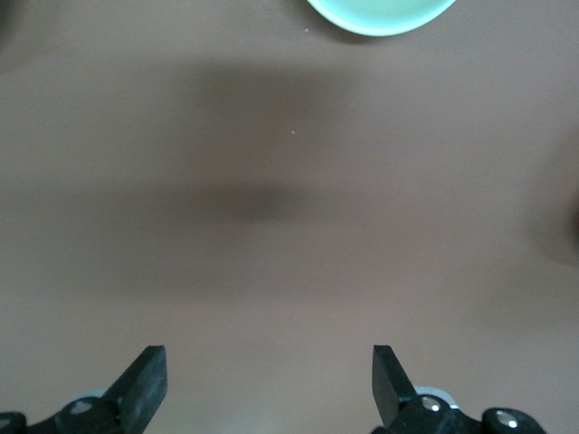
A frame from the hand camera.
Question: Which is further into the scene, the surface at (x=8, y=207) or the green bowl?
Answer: the surface at (x=8, y=207)

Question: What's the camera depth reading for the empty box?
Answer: I don't see any empty box in this image.

